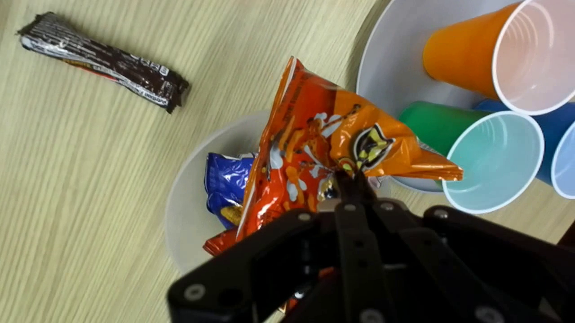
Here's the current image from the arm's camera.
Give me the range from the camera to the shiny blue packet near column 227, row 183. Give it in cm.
29.6 cm.
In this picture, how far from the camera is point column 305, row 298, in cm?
8.7 cm.
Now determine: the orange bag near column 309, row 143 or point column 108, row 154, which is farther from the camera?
Point column 108, row 154.
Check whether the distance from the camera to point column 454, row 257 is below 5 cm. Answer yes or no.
No.
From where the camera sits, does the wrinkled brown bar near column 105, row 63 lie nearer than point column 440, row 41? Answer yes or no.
Yes.
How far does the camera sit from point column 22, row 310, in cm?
36.4 cm.
